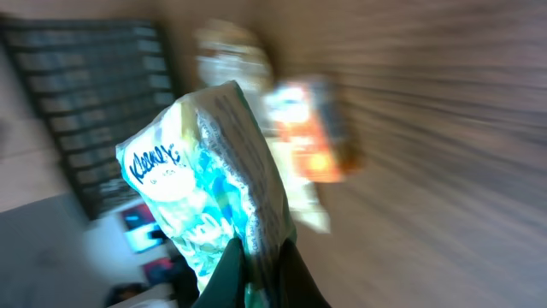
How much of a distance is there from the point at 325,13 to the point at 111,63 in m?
0.480

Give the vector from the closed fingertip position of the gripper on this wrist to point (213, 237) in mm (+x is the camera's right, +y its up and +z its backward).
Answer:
(-20, 5, -3)

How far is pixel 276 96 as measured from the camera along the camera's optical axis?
21.2 centimetres

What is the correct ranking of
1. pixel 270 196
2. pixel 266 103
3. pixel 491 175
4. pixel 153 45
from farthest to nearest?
pixel 153 45 > pixel 266 103 > pixel 491 175 > pixel 270 196

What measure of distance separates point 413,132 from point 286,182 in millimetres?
145

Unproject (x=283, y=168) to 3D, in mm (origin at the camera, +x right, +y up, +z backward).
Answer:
(12, -15, -270)

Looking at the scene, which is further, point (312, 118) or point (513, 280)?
point (312, 118)

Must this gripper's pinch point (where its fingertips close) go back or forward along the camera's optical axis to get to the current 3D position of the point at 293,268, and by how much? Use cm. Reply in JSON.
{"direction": "back", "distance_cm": 2.4}

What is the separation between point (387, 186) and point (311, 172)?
0.053 meters

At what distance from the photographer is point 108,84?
519 millimetres

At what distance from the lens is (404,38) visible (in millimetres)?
136

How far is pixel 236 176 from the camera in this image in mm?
80

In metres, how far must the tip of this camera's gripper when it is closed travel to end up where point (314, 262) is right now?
0.237

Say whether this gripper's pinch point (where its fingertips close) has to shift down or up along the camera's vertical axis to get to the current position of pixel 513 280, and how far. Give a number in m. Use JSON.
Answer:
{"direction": "down", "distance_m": 0.025}

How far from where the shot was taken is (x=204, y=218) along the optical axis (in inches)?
3.72

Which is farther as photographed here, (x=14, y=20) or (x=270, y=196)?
(x=14, y=20)

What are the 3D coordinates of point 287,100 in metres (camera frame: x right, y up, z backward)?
(0.012, 0.037, -0.200)

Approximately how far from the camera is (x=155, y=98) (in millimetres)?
574

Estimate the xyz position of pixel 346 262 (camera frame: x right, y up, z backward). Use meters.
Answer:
(0.068, -0.099, -0.251)

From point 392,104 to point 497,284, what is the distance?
0.103m

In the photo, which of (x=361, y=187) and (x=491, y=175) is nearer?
(x=491, y=175)

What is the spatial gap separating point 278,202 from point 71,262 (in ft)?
8.474

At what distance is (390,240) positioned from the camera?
7.56 inches

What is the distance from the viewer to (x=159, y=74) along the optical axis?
566mm

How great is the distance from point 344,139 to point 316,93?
0.131 feet

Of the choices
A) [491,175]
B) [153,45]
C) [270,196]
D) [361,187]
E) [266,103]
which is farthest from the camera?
[153,45]

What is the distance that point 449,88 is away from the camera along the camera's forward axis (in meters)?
0.125
